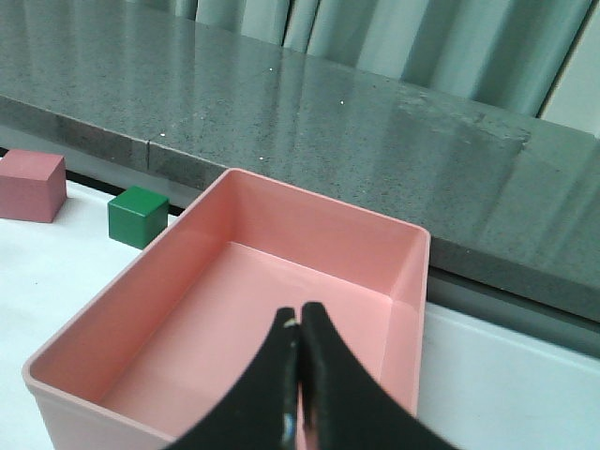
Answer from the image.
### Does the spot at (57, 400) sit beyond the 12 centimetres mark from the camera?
yes

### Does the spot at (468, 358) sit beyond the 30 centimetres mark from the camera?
yes

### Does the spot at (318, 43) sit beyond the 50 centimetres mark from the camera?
yes

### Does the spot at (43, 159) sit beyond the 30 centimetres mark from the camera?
yes

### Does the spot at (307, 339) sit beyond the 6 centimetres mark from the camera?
yes

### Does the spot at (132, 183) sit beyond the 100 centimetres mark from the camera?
no

